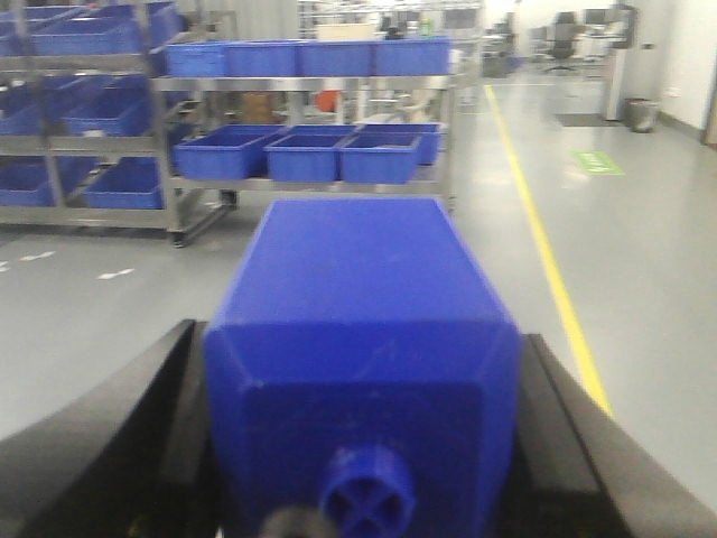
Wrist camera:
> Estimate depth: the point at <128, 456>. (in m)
approximately 0.074 m
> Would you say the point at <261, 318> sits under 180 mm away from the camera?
yes
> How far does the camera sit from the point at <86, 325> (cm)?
approximately 218.5 cm
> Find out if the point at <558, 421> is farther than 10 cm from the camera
no
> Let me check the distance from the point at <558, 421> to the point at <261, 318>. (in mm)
approximately 47 mm
